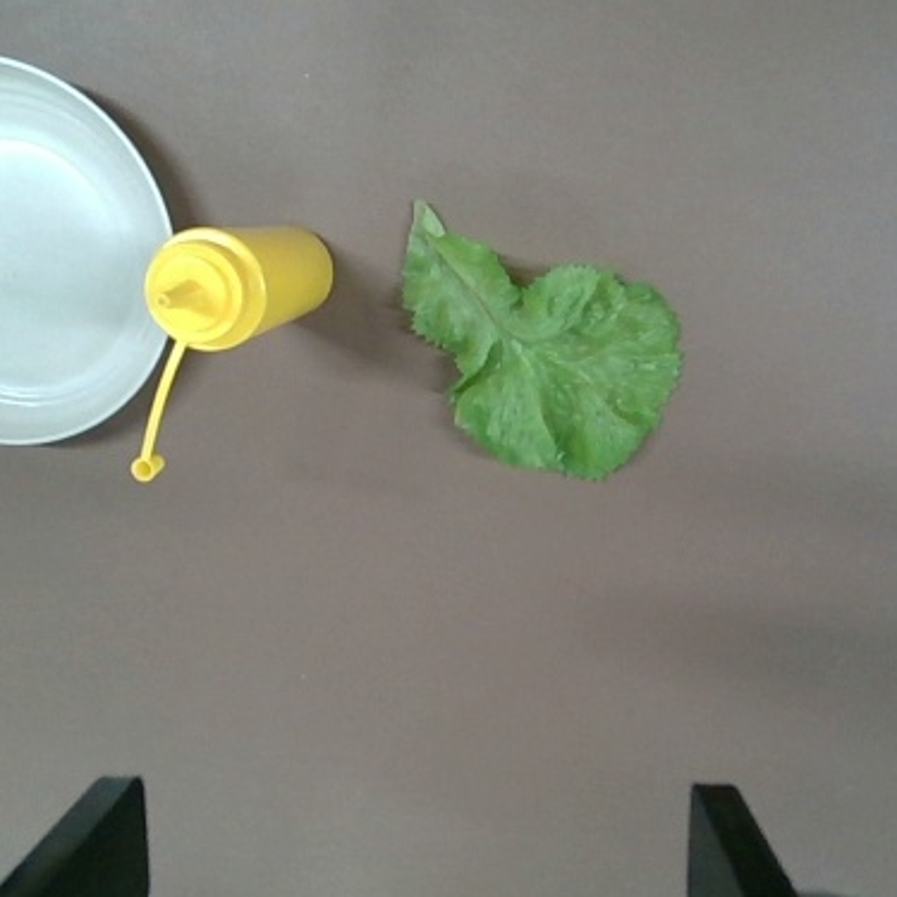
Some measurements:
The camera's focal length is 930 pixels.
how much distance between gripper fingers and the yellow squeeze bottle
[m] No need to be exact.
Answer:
Around 0.24 m.
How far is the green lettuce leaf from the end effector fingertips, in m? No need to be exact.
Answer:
Around 0.35 m.
